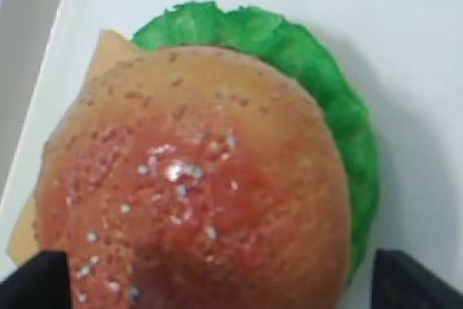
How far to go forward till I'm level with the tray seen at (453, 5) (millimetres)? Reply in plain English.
About 80 mm along the axis.

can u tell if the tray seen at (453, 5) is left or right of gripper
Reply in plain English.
Confirmed: right.

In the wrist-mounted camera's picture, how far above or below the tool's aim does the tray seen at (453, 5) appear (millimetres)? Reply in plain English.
Roughly 48 mm up.

